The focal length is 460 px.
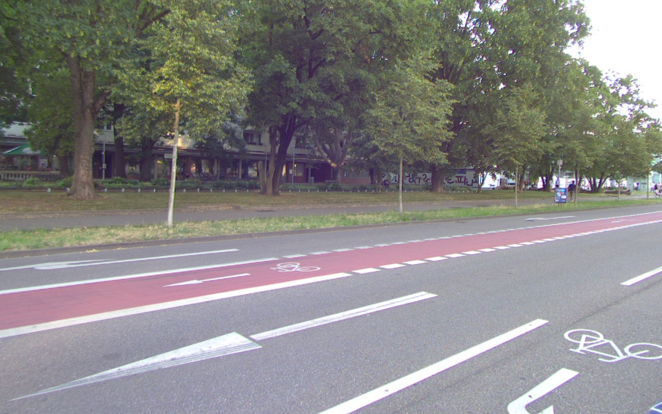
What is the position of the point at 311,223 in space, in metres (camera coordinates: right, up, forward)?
(-0.62, -0.49, 14.08)

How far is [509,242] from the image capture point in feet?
39.6

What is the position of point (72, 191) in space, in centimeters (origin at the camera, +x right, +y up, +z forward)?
(-1009, 57, 1707)

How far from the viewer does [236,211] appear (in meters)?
17.6

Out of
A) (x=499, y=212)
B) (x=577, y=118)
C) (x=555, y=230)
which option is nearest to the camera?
(x=555, y=230)

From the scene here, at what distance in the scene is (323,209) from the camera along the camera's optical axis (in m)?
20.4

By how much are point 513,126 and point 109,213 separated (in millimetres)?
24022

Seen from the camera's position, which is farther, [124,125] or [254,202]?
[254,202]

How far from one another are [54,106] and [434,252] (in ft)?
50.7

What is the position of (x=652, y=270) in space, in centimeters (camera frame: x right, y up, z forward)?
(561, -105, 847)

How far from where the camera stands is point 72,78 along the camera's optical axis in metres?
17.0

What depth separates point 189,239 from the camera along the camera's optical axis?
11033 millimetres

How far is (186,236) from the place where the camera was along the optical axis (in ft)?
36.3

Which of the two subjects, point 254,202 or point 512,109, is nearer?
point 254,202

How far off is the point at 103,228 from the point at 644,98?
58.3 m

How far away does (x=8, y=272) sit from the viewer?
6.96m

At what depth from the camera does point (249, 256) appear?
29.1ft

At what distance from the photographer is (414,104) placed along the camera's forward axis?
61.8 ft

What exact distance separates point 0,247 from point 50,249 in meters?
0.86

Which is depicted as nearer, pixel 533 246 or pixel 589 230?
pixel 533 246

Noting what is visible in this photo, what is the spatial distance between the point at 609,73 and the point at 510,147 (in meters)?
38.9

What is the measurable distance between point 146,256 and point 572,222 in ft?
53.2

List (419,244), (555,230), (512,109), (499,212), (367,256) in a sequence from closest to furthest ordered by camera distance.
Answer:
(367,256) → (419,244) → (555,230) → (499,212) → (512,109)
